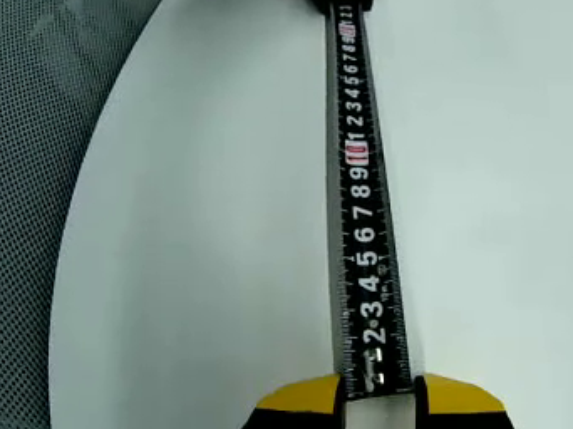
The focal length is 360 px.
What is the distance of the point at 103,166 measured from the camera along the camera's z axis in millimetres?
203

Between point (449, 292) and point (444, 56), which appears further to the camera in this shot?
point (444, 56)

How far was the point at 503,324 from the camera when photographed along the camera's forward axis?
0.12m

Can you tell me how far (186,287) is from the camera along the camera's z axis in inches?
6.26

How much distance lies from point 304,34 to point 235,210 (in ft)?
0.43

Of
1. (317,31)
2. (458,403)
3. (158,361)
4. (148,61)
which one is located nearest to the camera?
(458,403)

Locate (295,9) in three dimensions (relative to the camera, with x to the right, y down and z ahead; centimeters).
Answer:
(-0.1, -15.0, 23.3)

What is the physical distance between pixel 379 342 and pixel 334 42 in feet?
0.56

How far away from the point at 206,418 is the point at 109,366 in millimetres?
58

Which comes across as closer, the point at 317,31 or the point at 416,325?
the point at 416,325

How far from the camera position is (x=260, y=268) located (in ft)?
0.51

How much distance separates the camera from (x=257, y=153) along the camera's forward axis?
0.18m

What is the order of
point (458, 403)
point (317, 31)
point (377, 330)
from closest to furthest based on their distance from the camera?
1. point (458, 403)
2. point (377, 330)
3. point (317, 31)

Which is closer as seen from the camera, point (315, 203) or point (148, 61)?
point (315, 203)

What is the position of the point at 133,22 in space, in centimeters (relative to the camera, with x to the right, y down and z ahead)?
(-16.1, -17.7, 28.8)

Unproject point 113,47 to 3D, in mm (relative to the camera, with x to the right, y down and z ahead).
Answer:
(-166, -142, 269)

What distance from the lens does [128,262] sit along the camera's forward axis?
0.17m

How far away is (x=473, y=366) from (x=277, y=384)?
0.08m

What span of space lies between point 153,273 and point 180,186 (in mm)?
47

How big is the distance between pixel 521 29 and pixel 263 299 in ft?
0.80

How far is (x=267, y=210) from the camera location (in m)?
0.17

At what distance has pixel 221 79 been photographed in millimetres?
212

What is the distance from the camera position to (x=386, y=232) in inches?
5.67
